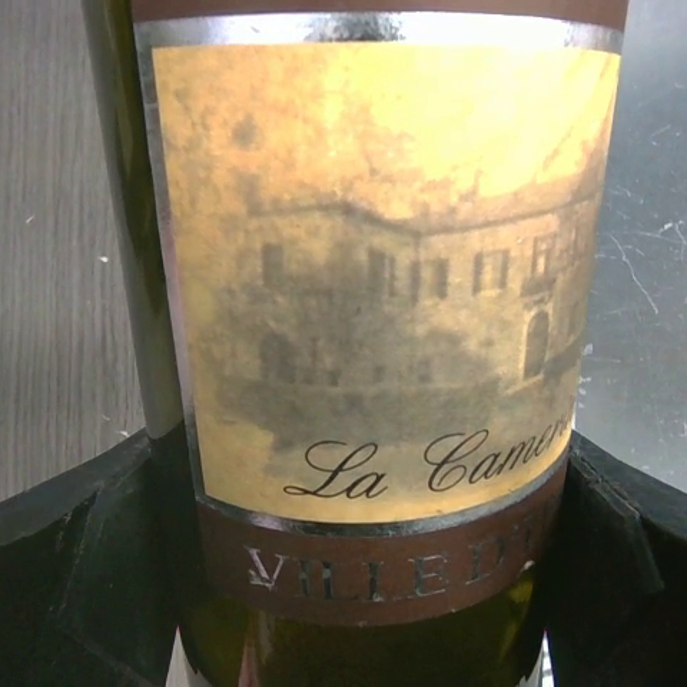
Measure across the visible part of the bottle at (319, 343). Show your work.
True size: about 6.2 cm
Opposite edges: (136, 343), (583, 343)
Size in pixels = 583 - 136 = 447 px
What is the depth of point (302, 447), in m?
0.074
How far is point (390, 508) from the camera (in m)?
0.078
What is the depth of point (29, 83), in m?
0.265
